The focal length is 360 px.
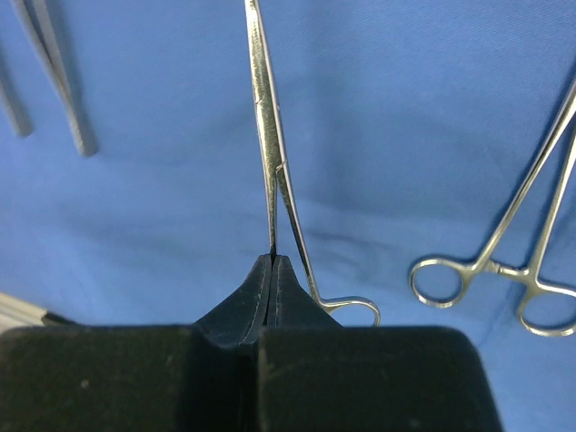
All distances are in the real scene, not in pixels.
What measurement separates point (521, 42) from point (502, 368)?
0.546ft

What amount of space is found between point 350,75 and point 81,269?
269 millimetres

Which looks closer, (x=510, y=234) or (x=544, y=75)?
(x=544, y=75)

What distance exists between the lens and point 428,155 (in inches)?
5.55

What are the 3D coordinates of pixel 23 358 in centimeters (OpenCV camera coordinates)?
(-2.4, 1.3, 3.2)

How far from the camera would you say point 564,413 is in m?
0.20

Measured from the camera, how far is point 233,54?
0.477 ft

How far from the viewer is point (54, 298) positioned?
34.7cm

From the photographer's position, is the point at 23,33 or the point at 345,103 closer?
the point at 345,103

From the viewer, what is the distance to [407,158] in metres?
0.14

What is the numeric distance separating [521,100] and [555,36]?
0.065 ft

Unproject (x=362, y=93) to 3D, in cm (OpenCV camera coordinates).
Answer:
(2.8, -4.7, 13.6)

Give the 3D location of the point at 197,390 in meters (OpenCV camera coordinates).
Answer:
(-0.010, 0.019, 0.039)

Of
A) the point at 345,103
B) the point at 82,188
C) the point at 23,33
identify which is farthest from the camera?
the point at 82,188

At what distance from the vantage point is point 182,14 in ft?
0.47

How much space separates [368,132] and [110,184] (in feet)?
0.53

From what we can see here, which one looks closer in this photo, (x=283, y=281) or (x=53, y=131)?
(x=283, y=281)

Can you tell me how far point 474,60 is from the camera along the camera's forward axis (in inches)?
4.63

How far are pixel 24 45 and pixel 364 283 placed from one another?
0.21m

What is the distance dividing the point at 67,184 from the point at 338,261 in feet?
0.60

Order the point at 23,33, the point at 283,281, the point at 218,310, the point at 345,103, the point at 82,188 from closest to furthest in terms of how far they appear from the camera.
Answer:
the point at 218,310
the point at 283,281
the point at 345,103
the point at 23,33
the point at 82,188

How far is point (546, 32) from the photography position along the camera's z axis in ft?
0.35

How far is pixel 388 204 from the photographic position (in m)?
0.16
